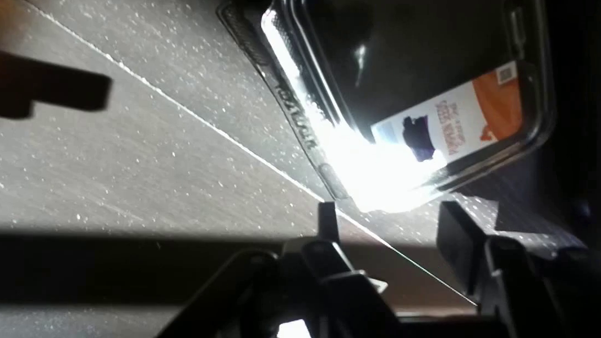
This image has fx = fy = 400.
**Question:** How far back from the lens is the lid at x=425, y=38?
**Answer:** About 221 mm.

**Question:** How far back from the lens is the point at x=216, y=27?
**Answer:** About 205 mm.

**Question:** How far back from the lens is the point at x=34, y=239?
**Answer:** About 264 mm.

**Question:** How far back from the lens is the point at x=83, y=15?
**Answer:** About 196 mm.

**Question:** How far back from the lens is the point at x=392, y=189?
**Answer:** About 276 mm.

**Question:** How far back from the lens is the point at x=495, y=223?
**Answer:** About 308 mm.

